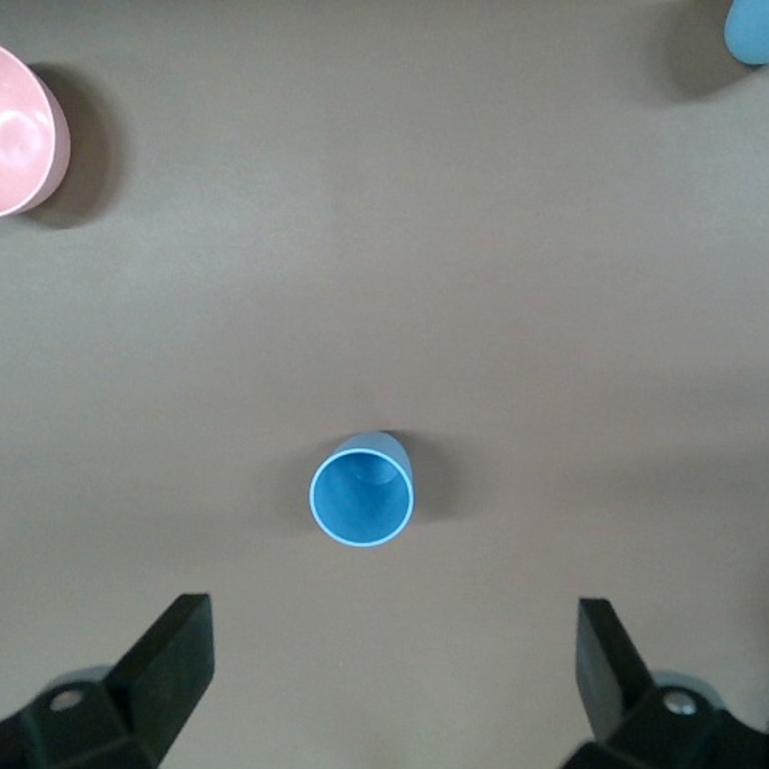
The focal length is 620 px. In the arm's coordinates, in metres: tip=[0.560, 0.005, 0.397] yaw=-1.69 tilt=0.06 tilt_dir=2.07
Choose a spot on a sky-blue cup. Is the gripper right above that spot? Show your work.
Sky-blue cup: at (361, 489)
Going straight down, the gripper lands at: (447, 386)
Gap right in the picture ≈ -0.077 m
Gap up in the picture ≈ -0.091 m
Picture right, in the arm's axes = (cos(yaw), sin(yaw)) = (cos(-1.69), sin(-1.69)) = (-0.119, -0.993)
Picture up, in the arm's axes = (-sin(yaw), cos(yaw)) = (0.993, -0.119)
Move = gap right × picture right + gap up × picture up = -0.077 × (-0.119, -0.993) + (-0.091) × (0.993, -0.119) = (-0.081, 0.087) m
Goal = tip + move = (0.560, 0.005) + (-0.081, 0.087) = (0.479, 0.092) m
Length of the move = √((-0.081)² + 0.087²) = 0.119 m
Lined up (within 0.02 m)? 0.119 ≥ 0.02, so no
